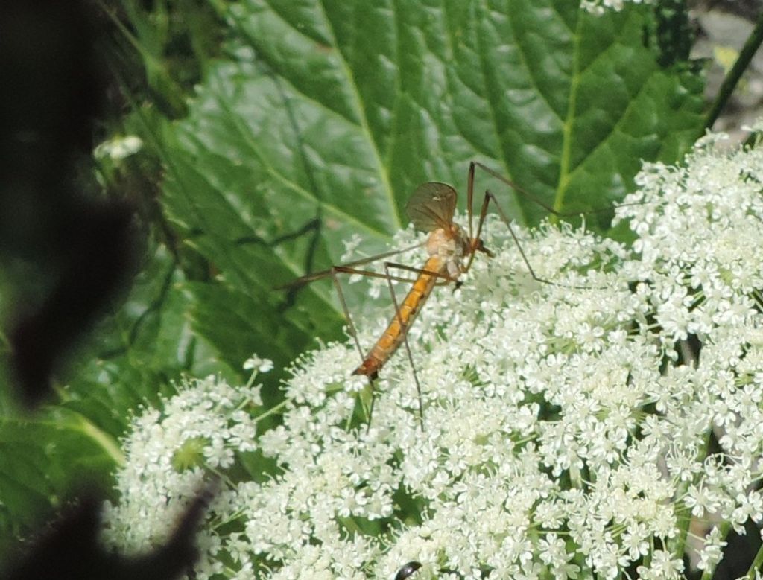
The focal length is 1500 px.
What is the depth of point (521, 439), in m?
0.15
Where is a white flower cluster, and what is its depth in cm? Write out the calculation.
Pixel: (179, 461)
Endpoints: (118, 547), (232, 387)
Size in the image = sqrt((232 - 118)^2 + (547 - 387)^2) = 196 px
True size ≈ 2.1 cm
Distance from the camera = focal length * true size / size in the image = 1500 * 2.1 / 196 = 16.1 cm
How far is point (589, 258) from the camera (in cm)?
16.9
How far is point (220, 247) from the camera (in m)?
0.19
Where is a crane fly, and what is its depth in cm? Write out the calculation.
Pixel: (435, 268)
Endpoints: (352, 374), (499, 174)
Size in the image = sqrt((499 - 352)^2 + (374 - 174)^2) = 248 px
True size ≈ 2.9 cm
Distance from the camera = focal length * true size / size in the image = 1500 * 2.9 / 248 = 17.5 cm
